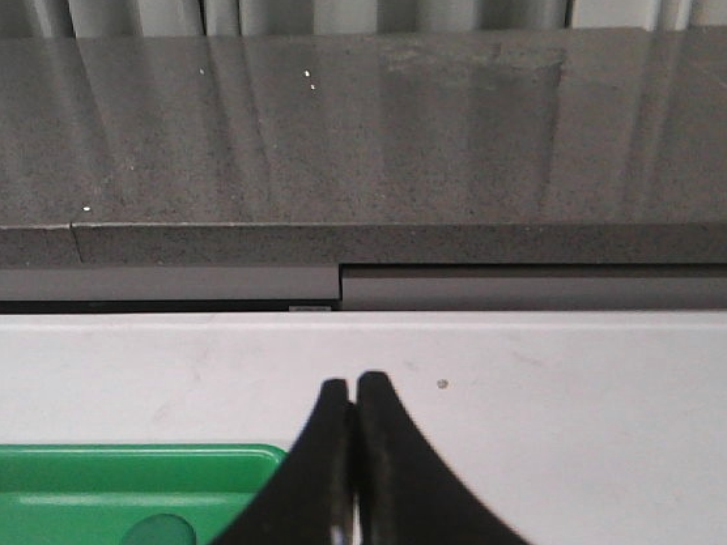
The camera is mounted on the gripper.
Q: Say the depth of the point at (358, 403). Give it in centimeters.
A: 10.2 cm or so.
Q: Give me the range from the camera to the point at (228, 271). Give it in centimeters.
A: About 57.8 cm from the camera.
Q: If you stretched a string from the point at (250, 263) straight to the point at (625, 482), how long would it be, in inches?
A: Estimated: 13.4 in.
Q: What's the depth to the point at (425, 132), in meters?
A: Close to 0.695 m.
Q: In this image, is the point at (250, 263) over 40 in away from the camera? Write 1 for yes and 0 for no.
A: 0
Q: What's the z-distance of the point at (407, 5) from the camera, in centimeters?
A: Approximately 109.7 cm.
